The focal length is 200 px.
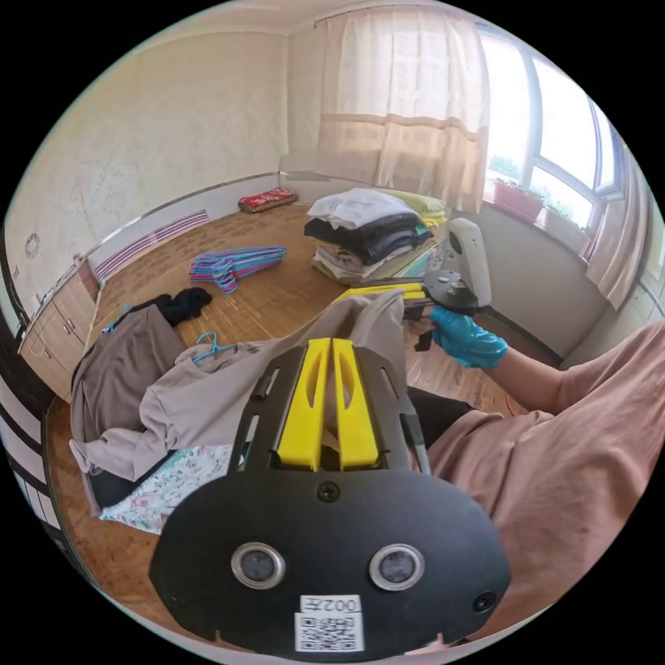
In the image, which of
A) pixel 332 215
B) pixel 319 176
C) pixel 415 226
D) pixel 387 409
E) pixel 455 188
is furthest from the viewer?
pixel 319 176

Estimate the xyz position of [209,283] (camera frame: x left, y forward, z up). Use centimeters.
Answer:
(57.4, 76.5, 24.5)

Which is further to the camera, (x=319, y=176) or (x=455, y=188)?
(x=319, y=176)

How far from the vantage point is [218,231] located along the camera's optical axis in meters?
1.322

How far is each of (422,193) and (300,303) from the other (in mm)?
1286

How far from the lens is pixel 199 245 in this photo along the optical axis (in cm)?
114.6

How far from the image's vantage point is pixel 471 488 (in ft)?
0.542

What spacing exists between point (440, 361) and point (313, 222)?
107.4 cm

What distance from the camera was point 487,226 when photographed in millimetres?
1038

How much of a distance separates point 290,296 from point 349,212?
35.2 cm

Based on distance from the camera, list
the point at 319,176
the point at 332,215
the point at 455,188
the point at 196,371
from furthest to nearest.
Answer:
the point at 319,176, the point at 455,188, the point at 332,215, the point at 196,371

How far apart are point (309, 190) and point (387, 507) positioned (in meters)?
2.332

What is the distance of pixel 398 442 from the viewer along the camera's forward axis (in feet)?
0.207

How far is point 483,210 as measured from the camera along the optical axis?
992 mm

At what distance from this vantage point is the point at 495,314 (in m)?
1.410

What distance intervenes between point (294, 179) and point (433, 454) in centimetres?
255.5

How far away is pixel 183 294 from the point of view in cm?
62.8

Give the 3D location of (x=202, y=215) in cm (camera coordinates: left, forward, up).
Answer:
(137.4, 150.8, 125.8)

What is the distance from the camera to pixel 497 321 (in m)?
1.430

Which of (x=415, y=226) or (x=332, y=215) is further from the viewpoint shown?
(x=415, y=226)

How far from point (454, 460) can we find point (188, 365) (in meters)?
0.586

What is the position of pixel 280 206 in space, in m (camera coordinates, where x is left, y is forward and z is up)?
(0.583, 1.749, 1.388)

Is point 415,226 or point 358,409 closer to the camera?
point 358,409
